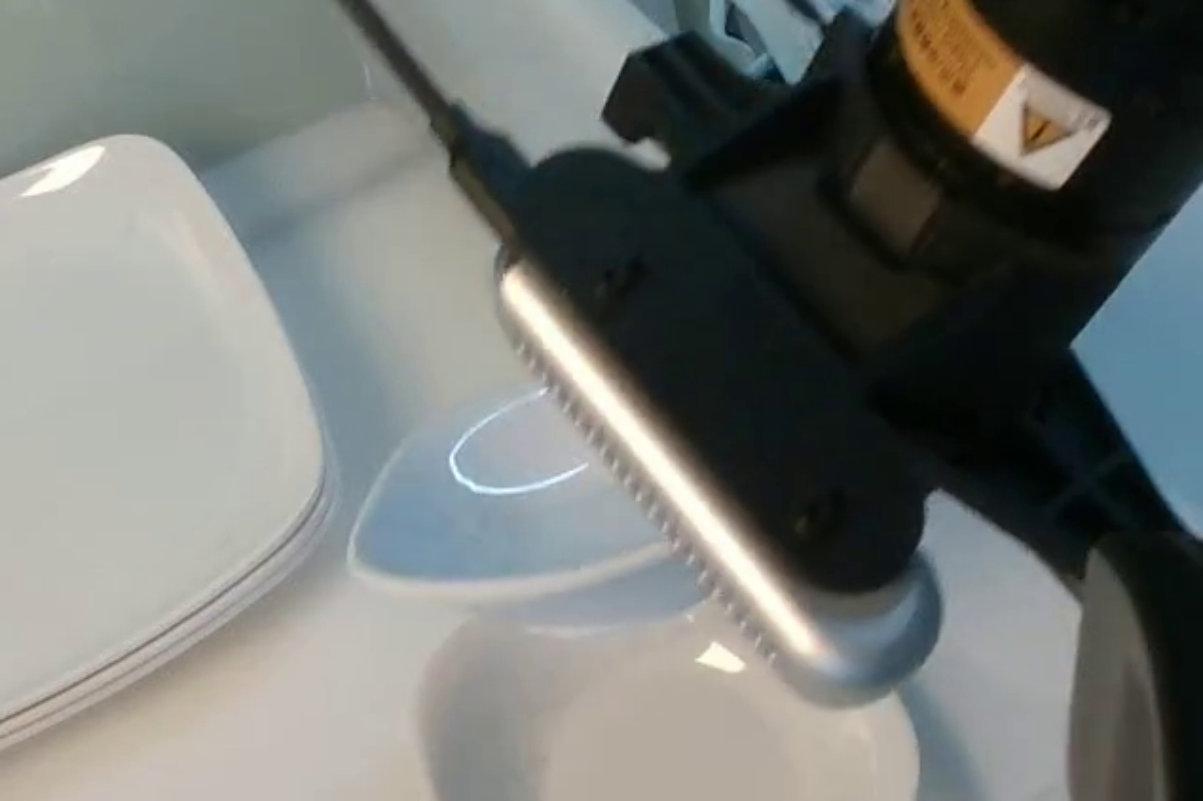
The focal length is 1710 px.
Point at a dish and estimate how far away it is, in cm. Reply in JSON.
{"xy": [619, 748], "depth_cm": 49.6}
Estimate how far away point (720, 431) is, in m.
0.245
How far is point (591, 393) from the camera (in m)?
0.257
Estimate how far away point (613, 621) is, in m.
0.523
